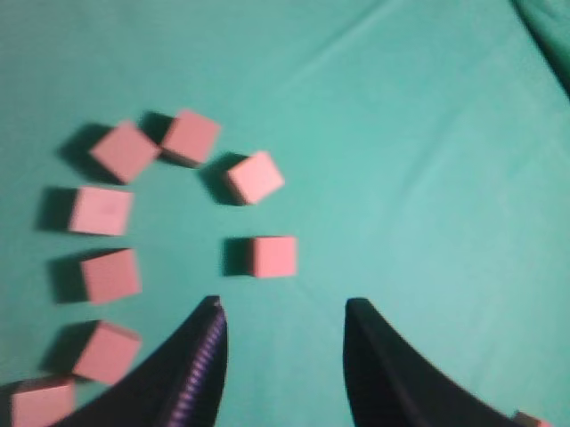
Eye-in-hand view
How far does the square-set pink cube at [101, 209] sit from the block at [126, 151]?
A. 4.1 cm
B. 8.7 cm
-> A. 4.1 cm
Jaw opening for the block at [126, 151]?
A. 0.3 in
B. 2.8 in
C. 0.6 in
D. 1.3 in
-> D. 1.3 in
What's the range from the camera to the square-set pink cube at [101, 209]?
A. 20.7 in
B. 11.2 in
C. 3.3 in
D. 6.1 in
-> B. 11.2 in
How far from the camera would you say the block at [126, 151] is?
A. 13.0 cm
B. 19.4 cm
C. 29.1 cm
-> C. 29.1 cm
